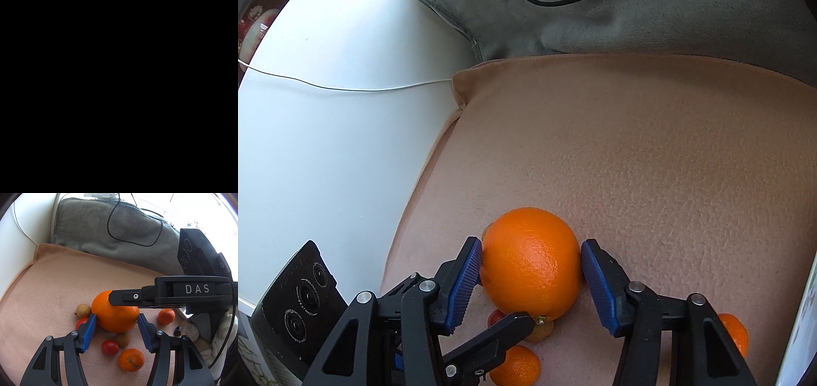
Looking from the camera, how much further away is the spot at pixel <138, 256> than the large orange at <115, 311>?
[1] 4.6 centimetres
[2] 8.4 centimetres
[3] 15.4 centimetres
[3]
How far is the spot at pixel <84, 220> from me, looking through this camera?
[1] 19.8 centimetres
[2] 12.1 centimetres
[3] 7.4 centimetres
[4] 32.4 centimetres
[1]
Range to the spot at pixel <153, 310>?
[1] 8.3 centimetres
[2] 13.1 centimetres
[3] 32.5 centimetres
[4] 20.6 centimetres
[4]
